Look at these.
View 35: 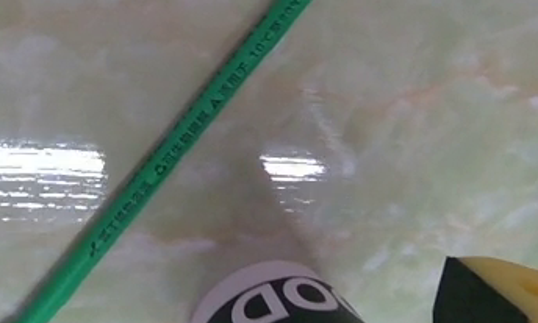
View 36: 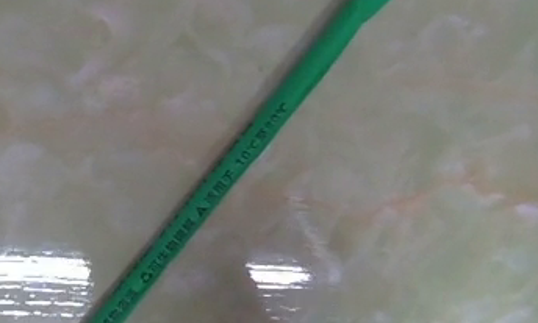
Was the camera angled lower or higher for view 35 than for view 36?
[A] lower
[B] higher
[A] lower
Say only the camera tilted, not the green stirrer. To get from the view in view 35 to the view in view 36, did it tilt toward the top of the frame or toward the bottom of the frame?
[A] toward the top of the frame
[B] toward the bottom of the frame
[A] toward the top of the frame
